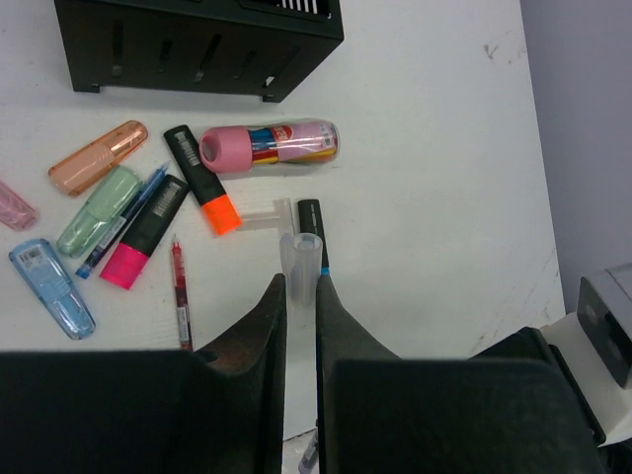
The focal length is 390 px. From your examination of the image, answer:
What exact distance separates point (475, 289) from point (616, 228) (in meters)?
0.263

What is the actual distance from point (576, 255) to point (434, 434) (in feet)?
2.419

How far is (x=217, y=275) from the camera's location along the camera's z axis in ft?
1.197

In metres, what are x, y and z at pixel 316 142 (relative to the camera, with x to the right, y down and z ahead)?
(-0.006, -0.094, 0.375)

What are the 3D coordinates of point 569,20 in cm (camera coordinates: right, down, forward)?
(39.6, -35.2, 61.0)

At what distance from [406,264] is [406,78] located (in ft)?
0.788

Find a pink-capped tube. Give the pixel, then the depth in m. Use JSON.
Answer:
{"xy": [272, 145], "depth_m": 0.356}

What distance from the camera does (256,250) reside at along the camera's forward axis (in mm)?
385

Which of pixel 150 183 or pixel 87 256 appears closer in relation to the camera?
pixel 87 256

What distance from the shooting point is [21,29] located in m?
0.305

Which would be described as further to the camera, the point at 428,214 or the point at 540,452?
the point at 428,214

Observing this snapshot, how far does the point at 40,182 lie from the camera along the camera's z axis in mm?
303

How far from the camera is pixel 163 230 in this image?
0.334 meters

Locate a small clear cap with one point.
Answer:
[299,259]

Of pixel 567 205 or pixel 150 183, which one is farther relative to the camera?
pixel 567 205

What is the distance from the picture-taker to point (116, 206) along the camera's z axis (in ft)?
1.038

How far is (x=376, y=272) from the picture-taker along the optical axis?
452 mm

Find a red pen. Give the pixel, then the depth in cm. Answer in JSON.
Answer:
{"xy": [180, 306], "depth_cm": 34.0}

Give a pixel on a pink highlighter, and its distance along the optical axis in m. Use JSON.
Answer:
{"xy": [148, 232], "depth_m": 0.324}

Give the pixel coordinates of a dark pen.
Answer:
(315, 229)

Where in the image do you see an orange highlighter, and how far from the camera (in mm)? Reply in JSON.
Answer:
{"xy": [202, 180], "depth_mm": 349}

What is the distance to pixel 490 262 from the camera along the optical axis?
549 mm

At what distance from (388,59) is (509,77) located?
24.2 cm
